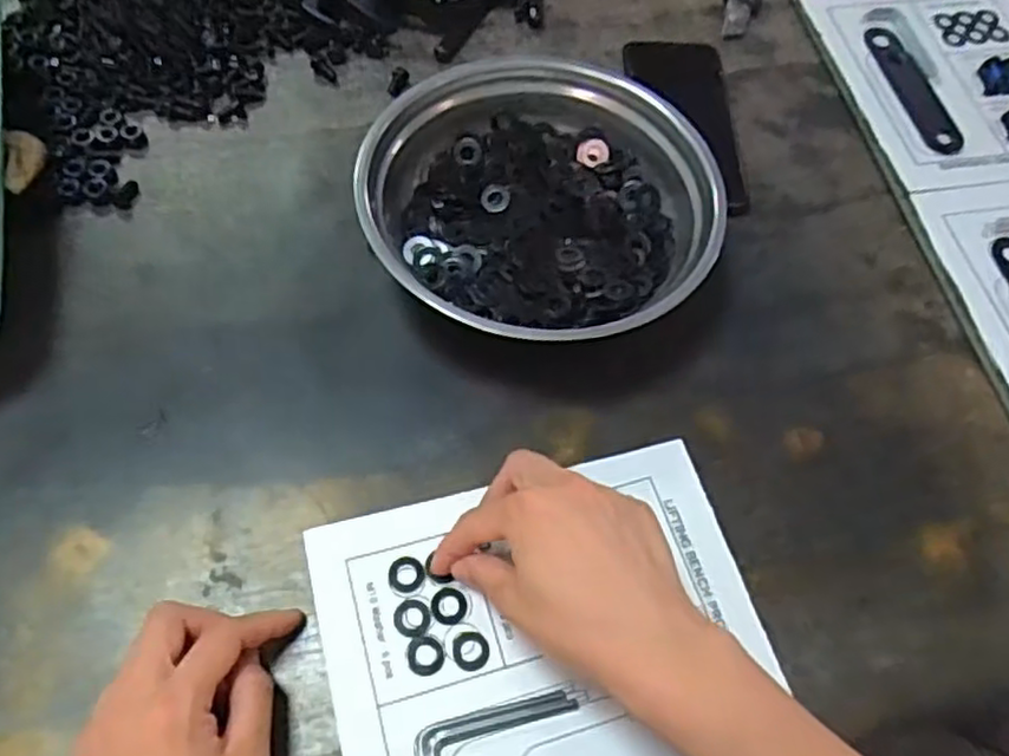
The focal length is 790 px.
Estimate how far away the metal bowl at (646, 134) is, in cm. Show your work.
Edges: (353, 199), (727, 199)
True span ≈ 24.0 cm
Apparent span = 727 - 353 = 374 px
Distance from the camera = focal length · true span / apparent span = 790 · 24.0 / 374 = 50.7 cm
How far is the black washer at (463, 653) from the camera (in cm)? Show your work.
Edges: (471, 631), (471, 671)
True span ≈ 2.1 cm
Apparent span = 671 - 631 = 40 px
Distance from the camera = focal length · true span / apparent span = 790 · 2.1 / 40 = 41.5 cm
